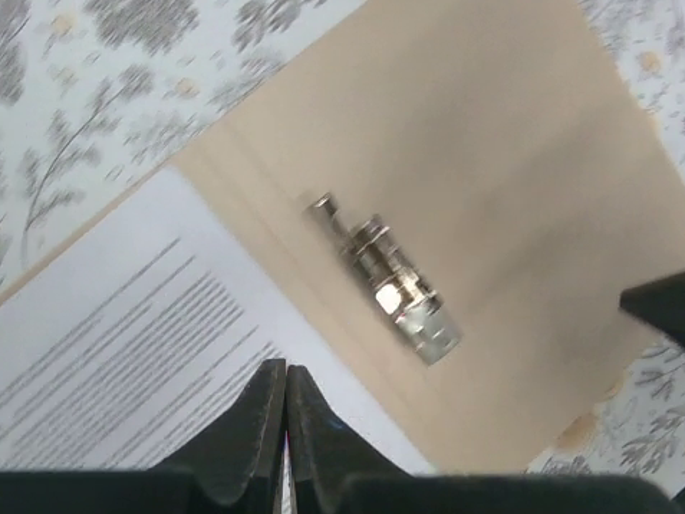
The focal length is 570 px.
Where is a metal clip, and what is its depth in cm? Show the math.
Location: (405, 295)
Edge pixels: (329, 193), (447, 352)
Apparent span = sqrt((447 - 329)**2 + (352 - 193)**2) = 198 px
True span ~ 12.8 cm
Distance from the camera = focal length * true span / apparent span = 570 * 12.8 / 198 = 36.8 cm
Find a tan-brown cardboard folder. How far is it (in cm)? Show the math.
Location: (463, 111)
Edge pixels: (332, 30), (624, 368)
Apparent span = sqrt((624 - 332)**2 + (368 - 30)**2) = 447 px
True span ~ 30.7 cm
Distance from the camera = focal length * true span / apparent span = 570 * 30.7 / 447 = 39.1 cm
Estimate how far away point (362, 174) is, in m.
0.35
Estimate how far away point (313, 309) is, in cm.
34.6
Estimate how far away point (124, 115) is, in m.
0.32
